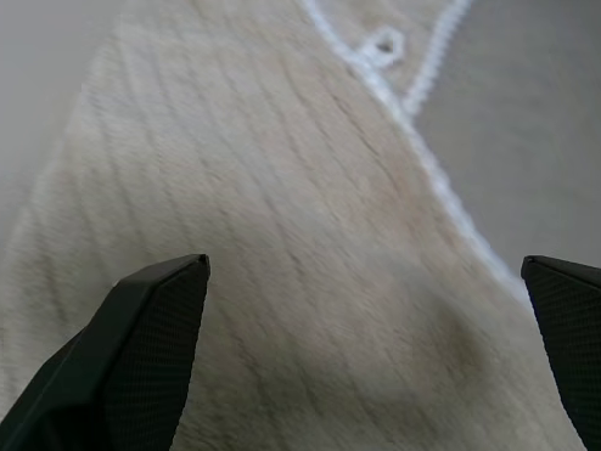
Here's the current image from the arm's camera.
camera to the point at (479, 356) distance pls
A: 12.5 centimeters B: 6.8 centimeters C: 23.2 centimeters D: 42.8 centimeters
A
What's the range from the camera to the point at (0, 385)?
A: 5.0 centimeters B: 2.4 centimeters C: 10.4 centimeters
C
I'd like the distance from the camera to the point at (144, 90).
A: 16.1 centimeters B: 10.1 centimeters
A
